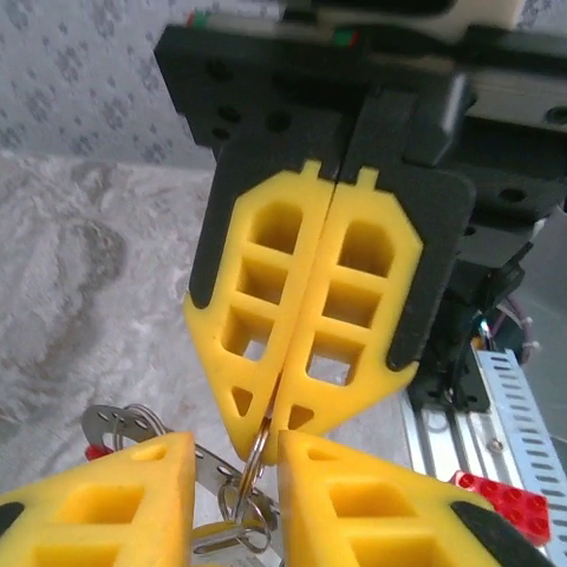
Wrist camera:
the small red block near (522, 507) offset above or below gripper aim (wrist camera): 221 mm down.
the small red block near (522, 507) lateral side vs the fingertips: Right.
fingertip approach distance the small red block near (522, 507): 166 mm.
